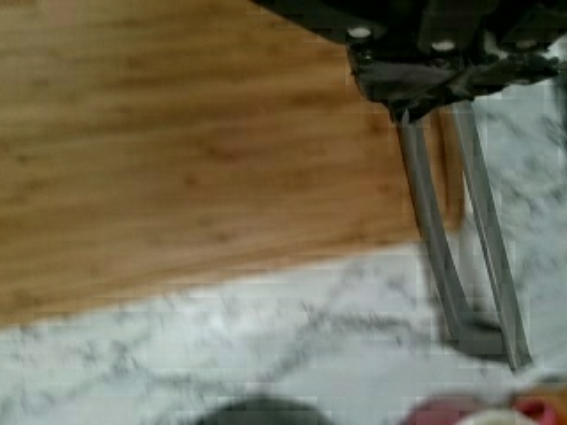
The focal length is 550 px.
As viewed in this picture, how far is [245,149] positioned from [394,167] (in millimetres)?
128

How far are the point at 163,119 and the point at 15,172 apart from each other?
0.11 metres

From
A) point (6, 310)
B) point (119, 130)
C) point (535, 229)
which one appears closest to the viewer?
point (6, 310)

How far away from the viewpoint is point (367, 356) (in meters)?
0.46

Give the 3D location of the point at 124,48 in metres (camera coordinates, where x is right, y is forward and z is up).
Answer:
(-0.124, 0.438, 0.129)

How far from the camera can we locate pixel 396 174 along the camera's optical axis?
0.47 meters

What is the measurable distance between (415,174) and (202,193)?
0.18 m

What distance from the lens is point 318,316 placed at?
0.46 metres

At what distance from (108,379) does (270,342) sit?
0.409ft

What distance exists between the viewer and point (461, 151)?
0.42m

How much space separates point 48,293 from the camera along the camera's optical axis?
407 mm

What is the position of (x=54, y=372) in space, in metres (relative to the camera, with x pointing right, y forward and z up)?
(-0.169, 0.418, -0.118)

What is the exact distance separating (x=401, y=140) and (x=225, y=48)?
16.6cm

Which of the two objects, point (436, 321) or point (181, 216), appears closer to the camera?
point (181, 216)

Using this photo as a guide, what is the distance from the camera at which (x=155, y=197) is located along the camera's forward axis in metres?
0.43

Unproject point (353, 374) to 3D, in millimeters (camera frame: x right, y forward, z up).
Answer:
(59, 458, -136)

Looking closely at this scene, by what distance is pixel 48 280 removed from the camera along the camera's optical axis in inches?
16.03

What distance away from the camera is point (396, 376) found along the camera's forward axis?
463 mm

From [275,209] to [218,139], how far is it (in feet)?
0.24

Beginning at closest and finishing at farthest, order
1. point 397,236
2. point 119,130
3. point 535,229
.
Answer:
1. point 119,130
2. point 397,236
3. point 535,229

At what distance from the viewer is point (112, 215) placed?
16.56 inches

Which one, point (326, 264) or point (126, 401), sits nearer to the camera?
point (126, 401)
